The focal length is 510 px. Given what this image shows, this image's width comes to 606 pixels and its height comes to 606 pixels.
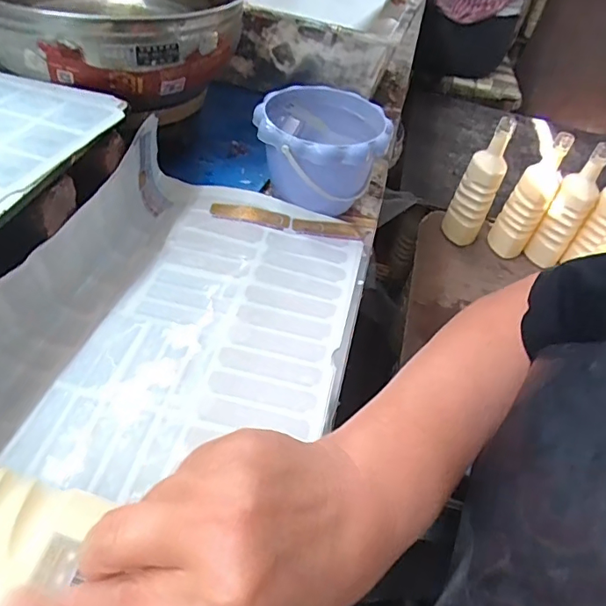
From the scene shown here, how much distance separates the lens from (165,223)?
0.588 meters

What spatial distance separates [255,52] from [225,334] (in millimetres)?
528

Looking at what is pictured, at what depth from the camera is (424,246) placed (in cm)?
107.7

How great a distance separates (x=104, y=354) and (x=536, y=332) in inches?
13.69

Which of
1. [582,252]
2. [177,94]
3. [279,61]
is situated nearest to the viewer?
[177,94]

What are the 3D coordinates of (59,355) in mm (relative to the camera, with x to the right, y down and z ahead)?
(-218, 47, 454)

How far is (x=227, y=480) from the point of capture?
190 millimetres

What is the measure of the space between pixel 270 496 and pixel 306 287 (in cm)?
36.7

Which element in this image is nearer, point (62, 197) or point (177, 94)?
point (62, 197)

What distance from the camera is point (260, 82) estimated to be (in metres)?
0.836

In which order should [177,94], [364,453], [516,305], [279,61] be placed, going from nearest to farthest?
1. [364,453]
2. [516,305]
3. [177,94]
4. [279,61]

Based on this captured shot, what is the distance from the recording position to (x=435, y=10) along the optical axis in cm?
219.9

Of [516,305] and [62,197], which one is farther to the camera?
[62,197]

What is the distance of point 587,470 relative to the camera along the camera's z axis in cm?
19.7

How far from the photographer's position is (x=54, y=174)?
0.426m

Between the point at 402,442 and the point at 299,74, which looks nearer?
the point at 402,442

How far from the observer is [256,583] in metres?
0.173

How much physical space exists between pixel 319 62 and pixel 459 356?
0.634 meters

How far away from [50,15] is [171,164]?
0.197 m

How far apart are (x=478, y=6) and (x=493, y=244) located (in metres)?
1.761

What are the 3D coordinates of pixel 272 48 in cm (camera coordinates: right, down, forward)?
(-4.7, -39.5, 78.8)

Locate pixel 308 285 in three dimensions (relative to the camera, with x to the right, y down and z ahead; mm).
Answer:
(6, -19, 551)

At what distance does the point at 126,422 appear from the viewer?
0.401 metres
